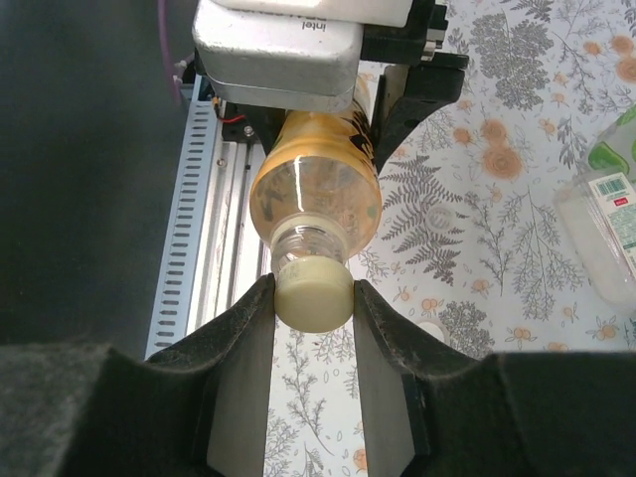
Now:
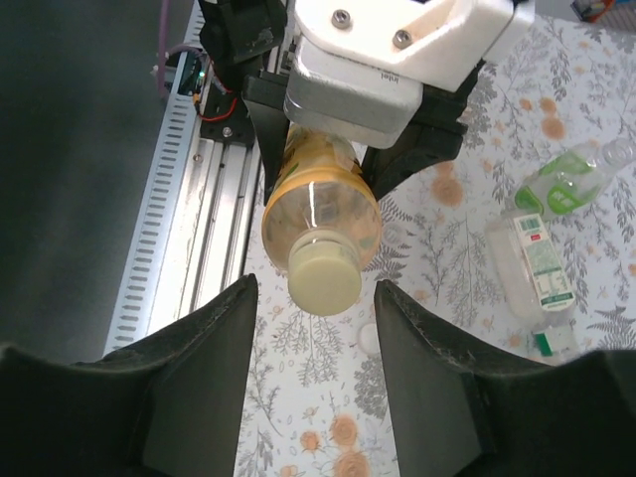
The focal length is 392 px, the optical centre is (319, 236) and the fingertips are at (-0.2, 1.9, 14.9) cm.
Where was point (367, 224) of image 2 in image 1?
[362, 203]
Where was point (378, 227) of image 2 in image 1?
[377, 205]
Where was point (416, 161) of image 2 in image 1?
[417, 109]
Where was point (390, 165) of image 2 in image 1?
[389, 116]
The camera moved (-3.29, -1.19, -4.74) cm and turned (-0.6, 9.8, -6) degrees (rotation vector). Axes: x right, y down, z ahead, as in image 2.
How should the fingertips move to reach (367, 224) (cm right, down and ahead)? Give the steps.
In image 1: (362, 203)
Lens distortion: small
Without the rotation = (362, 203) rotated by (0.6, -9.8, 6) degrees = (298, 200)
Disparity in x = 298 - 367 = -69 px
Pixels from centre = 298 - 319 = -21 px
Depth = (focal length × move right - pixels from centre × move ahead) / disparity = (392 × (-3.29) - (-21) × (-4.74)) / (-69) = (-1289.68 - 99.54) / (-69) = -1389.22 / (-69) = 20.1 cm
Right of the camera = (x - centre x) × depth / focal length = (367 - 319) × 20.1 / 392 = 2.5 cm
Down from the camera = (y - centre y) × depth / focal length = (224 - 236) × 20.1 / 392 = -0.6 cm
Offset = (right, down, depth) - fingertips = (2.5, -0.6, 20.1) - (-0.2, 1.9, 14.9) = (2.7, -2.5, 5.2) cm
Would the fingertips close on that exact spot? no
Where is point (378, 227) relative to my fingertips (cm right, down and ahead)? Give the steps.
In image 1: (377, 205)
Lens distortion: small
Without the rotation = (377, 205) rotated by (0.6, -9.8, 6) degrees = (313, 204)
Disparity in x = 313 - 378 = -65 px
Pixels from centre = 313 - 319 = -6 px
Depth = (focal length × move right - pixels from centre × move ahead) / disparity = (392 × (-3.29) - (-6) × (-4.74)) / (-65) = (-1289.68 - 28.44) / (-65) = -1318.12 / (-65) = 20.3 cm
Right of the camera = (x - centre x) × depth / focal length = (378 - 319) × 20.3 / 392 = 3.1 cm
Down from the camera = (y - centre y) × depth / focal length = (227 - 236) × 20.3 / 392 = -0.5 cm
Offset = (right, down, depth) - fingertips = (3.1, -0.5, 20.3) - (-0.2, 1.9, 14.9) = (3.3, -2.4, 5.4) cm
Would the fingertips close on that exact spot? no
